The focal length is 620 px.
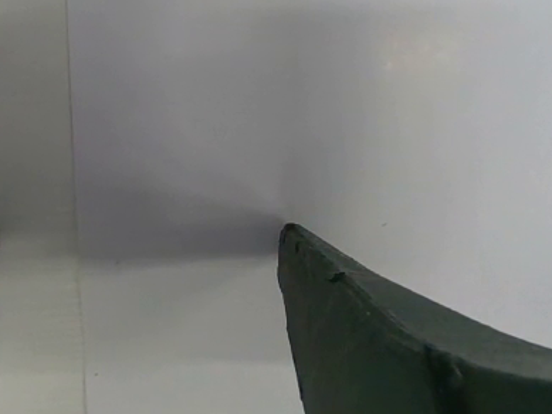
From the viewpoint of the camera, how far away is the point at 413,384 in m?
0.079

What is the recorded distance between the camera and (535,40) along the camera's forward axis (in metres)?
0.138

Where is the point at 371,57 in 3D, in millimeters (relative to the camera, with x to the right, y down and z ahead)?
(19, -31, 133)

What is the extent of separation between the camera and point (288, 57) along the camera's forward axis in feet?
0.425

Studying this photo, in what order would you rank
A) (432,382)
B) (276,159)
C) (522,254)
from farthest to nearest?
1. (522,254)
2. (276,159)
3. (432,382)

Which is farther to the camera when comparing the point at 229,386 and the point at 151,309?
the point at 229,386

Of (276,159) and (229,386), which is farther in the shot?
(229,386)

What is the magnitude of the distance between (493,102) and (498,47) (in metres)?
0.013

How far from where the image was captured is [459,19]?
13.2 centimetres

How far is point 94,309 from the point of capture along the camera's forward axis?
160mm

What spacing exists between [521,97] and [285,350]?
0.292 feet

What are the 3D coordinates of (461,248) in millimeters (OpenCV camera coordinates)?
(45, 10, 168)

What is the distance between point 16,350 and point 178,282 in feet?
0.169

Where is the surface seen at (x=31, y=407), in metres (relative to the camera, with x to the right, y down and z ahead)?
(-0.073, 0.061, 0.178)

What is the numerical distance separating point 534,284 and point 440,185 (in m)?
0.045

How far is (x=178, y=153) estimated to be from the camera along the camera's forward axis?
138mm

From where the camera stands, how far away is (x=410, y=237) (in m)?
0.163

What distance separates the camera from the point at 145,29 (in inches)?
4.72

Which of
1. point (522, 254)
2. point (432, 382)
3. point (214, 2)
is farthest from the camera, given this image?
point (522, 254)

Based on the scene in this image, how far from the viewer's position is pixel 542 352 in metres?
0.087

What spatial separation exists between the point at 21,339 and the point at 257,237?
71 millimetres

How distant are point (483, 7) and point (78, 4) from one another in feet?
0.267
